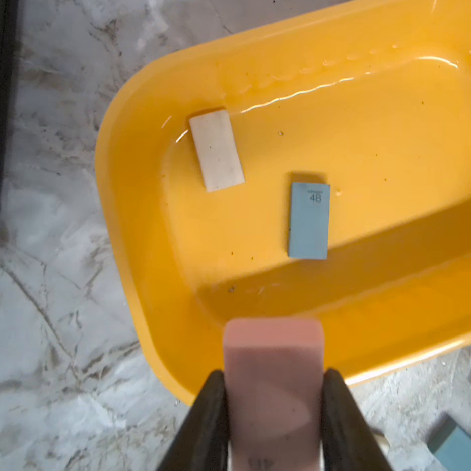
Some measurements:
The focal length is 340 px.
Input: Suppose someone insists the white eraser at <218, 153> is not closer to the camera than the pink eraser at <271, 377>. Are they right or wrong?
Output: right
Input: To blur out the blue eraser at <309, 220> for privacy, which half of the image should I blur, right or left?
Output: right
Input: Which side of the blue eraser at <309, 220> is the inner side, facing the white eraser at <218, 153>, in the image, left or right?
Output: left
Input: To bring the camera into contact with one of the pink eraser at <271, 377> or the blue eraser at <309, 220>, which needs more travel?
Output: the blue eraser
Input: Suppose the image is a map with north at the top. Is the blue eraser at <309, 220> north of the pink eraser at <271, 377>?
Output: yes
